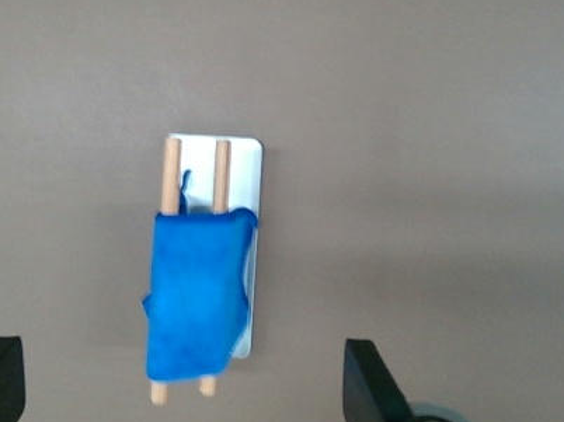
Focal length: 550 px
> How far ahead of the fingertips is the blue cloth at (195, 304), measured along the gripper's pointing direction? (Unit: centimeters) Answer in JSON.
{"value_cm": 31.6}
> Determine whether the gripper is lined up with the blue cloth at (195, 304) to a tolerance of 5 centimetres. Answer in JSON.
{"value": false}
